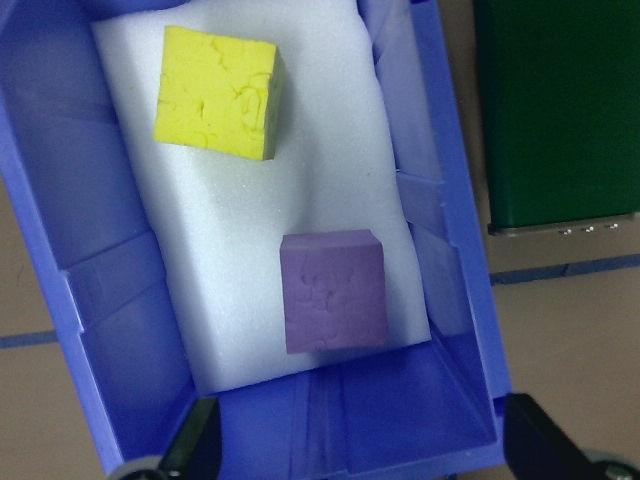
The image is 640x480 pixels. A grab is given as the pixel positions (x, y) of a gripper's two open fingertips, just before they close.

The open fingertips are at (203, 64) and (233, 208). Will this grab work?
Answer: No

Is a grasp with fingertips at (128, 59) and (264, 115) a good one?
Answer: No

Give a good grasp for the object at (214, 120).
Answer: [[156, 89], [292, 114]]

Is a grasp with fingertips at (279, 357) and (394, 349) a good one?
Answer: No

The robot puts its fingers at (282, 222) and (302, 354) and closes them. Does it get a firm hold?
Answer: Yes

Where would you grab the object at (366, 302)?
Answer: [[323, 215], [344, 352]]

